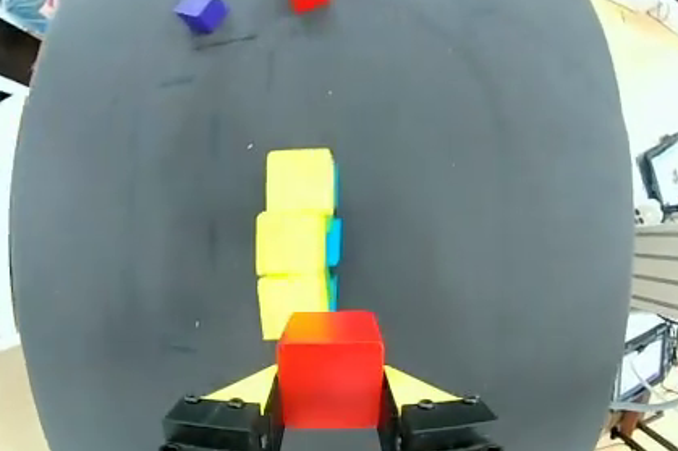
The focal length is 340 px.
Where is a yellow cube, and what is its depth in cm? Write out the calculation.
Position in the image: (301, 173)
Edge pixels: (266, 181), (334, 181)
Size in pixels = 334 - 266 = 68 px
Physical size ~ 3.3 cm
Depth = focal length * physical size / size in pixels = 340 * 3.3 / 68 = 16.5 cm
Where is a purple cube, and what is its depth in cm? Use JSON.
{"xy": [201, 8], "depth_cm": 22.6}
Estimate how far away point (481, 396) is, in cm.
24.1
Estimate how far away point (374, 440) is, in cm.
24.8
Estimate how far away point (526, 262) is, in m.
0.24
